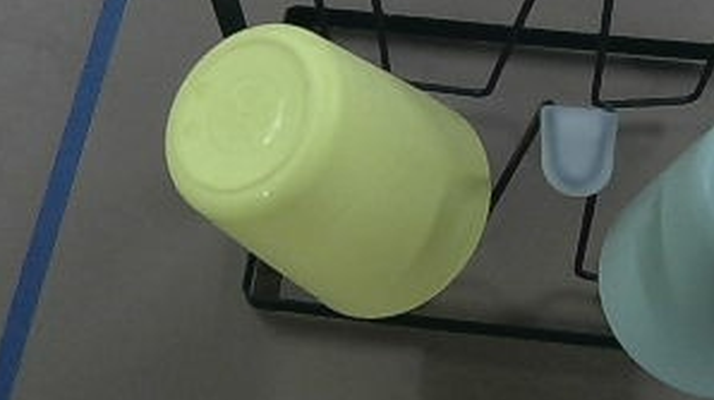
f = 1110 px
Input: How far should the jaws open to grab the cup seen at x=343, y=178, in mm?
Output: That'd be about 63 mm.
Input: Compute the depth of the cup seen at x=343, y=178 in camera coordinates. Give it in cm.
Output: Approximately 29.8 cm.
